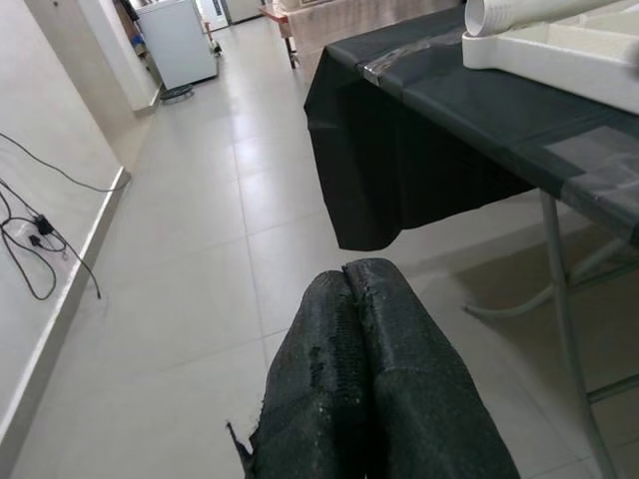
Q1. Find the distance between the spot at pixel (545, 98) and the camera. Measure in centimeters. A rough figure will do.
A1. 39 centimeters

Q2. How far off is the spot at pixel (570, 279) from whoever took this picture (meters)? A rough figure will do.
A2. 0.64 meters

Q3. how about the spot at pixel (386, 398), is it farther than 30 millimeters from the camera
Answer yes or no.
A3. yes

